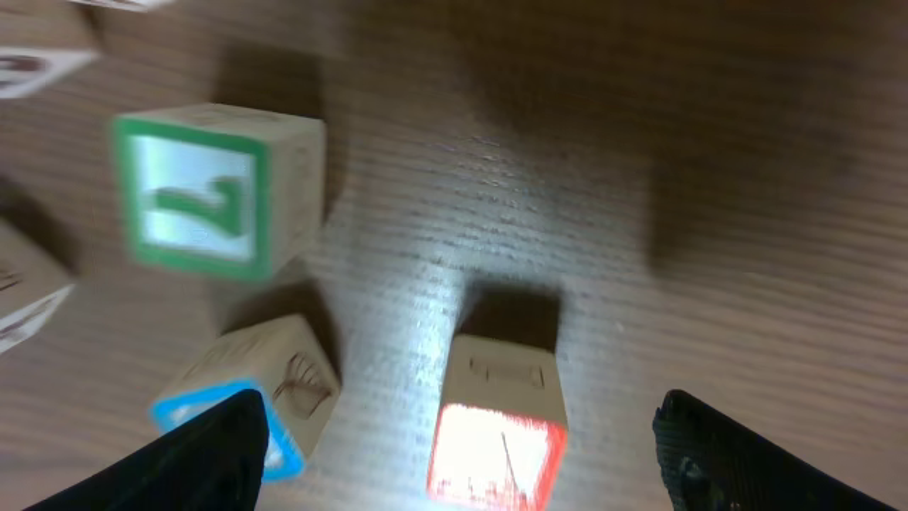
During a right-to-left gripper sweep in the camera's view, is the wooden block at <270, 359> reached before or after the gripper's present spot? after
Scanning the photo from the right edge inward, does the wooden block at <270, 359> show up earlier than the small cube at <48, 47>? yes
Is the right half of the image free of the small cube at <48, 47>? yes
